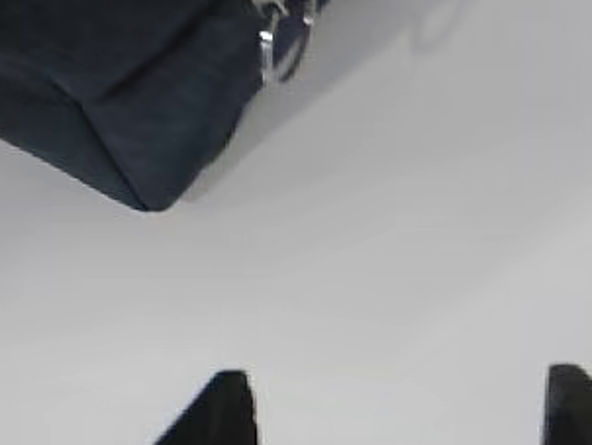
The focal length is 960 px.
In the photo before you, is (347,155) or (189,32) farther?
(347,155)

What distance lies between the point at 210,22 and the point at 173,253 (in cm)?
9.3

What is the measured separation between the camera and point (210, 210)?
0.310 meters

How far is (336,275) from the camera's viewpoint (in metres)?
0.300

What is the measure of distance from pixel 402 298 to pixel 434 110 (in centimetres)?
6.0

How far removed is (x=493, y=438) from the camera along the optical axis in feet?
0.937

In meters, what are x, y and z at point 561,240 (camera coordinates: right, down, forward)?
(0.081, 0.005, 0.289)

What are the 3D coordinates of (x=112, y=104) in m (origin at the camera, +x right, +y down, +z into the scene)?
(-0.043, -0.028, 0.236)

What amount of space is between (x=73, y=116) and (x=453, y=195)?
0.119 metres

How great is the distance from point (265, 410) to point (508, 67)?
132 mm

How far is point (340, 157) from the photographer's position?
30.4cm

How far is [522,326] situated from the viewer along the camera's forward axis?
0.944ft

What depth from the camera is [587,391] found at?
106 mm

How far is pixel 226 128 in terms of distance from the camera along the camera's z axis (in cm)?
29.0

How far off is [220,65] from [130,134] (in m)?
0.030

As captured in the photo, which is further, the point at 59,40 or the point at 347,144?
the point at 347,144

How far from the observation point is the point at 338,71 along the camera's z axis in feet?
1.011

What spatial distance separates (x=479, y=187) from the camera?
0.296 m

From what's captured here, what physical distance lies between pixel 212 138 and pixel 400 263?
0.069 meters

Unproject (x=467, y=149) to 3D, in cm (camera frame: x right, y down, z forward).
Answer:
(5.4, -2.3, 29.8)

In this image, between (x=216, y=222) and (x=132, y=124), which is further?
(x=216, y=222)
